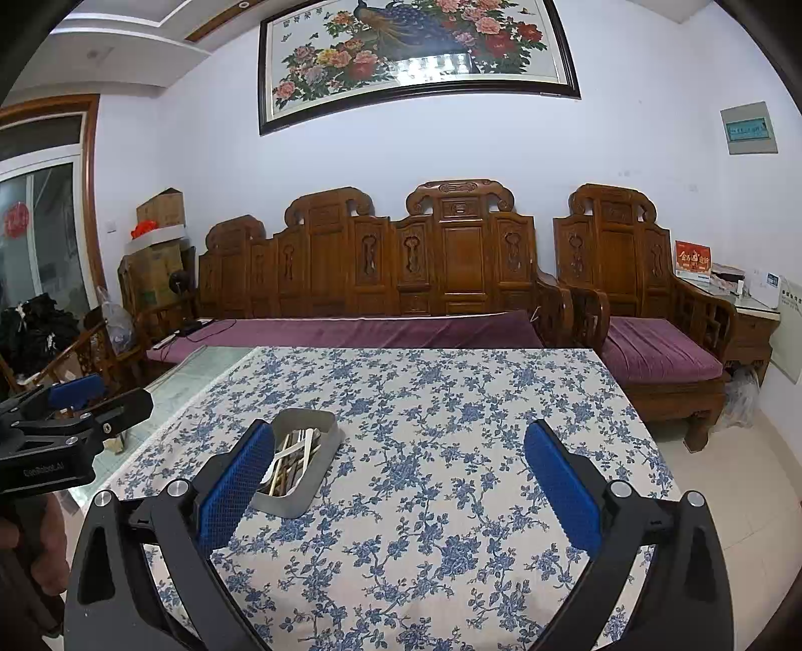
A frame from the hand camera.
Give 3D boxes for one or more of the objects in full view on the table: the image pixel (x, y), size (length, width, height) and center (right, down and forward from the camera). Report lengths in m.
gray plastic tray: [292, 505], [0.227, 0.143, 0.050], [-0.164, 0.219, 0.460] m

